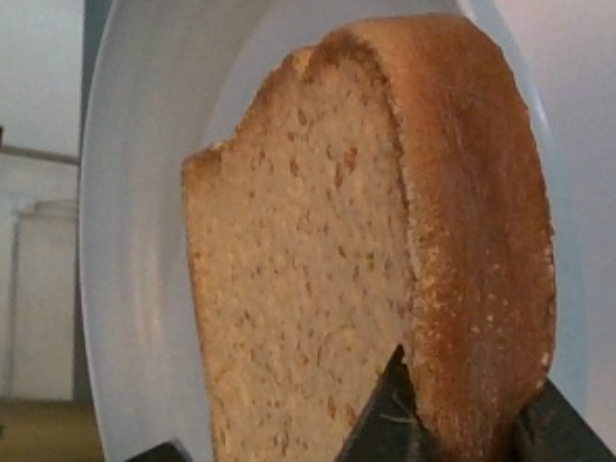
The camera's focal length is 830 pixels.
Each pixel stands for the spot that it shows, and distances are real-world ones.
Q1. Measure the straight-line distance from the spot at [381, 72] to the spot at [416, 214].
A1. 20 mm

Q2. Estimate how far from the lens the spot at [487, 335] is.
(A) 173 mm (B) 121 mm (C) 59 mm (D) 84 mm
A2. (D)

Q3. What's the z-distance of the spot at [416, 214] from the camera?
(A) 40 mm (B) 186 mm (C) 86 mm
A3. (C)

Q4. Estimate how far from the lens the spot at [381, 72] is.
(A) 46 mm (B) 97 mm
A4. (B)

